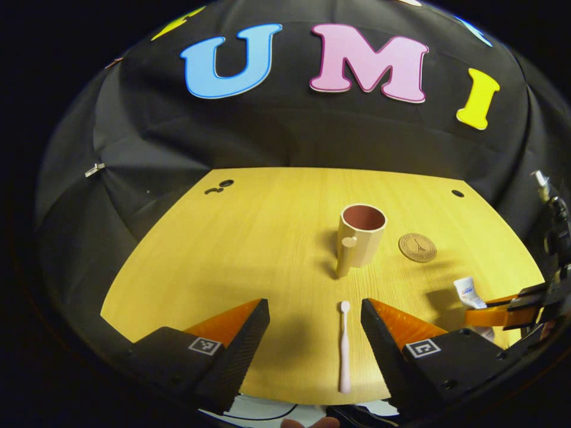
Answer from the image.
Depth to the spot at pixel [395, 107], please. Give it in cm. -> I'd estimate 43.1 centimetres.
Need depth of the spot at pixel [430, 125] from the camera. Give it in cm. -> 43.2 centimetres from the camera.
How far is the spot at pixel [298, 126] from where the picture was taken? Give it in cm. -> It's about 55.5 centimetres away.
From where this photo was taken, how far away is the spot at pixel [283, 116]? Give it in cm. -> The spot at pixel [283, 116] sits about 53.3 centimetres away.
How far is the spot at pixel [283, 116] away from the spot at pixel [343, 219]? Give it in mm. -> Roughly 448 millimetres.
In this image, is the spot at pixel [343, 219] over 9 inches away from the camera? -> Yes
